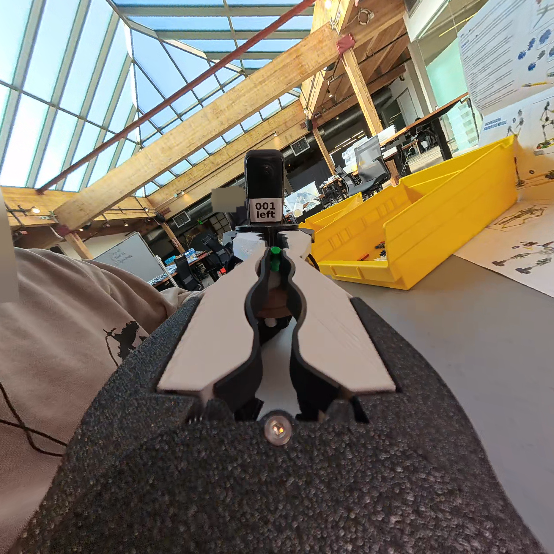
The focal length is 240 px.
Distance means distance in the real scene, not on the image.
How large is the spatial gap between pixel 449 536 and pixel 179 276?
3.96 m

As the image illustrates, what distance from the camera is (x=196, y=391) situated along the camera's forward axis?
6.3cm

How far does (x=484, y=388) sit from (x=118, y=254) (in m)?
3.62

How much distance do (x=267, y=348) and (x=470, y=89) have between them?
561 mm

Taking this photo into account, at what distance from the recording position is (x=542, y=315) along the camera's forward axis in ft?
0.64

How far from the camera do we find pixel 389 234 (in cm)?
29.4

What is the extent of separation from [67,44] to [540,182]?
6.78 meters

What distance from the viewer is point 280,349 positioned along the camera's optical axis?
0.36 metres

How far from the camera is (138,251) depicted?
303.6cm

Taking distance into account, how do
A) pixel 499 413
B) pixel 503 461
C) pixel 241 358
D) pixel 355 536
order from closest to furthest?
pixel 355 536
pixel 241 358
pixel 503 461
pixel 499 413

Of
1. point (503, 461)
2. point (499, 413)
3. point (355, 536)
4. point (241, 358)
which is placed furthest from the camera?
point (499, 413)

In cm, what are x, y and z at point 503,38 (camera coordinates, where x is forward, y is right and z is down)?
(32.3, 30.7, -32.2)

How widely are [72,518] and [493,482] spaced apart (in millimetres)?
78

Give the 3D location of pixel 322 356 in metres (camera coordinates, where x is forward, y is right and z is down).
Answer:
(0.073, 0.014, 0.024)

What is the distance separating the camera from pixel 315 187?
2.95 m

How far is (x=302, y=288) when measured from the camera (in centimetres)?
10.1

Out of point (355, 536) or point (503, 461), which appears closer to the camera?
point (355, 536)

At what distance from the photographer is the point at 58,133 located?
16.002ft

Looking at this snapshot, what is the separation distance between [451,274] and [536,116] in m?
0.24

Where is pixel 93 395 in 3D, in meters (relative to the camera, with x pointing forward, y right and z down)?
(0.234, -0.179, 0.116)

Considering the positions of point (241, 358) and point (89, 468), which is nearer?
point (89, 468)

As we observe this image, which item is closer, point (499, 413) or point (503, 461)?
point (503, 461)

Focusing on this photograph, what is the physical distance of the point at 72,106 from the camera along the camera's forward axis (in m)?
4.85
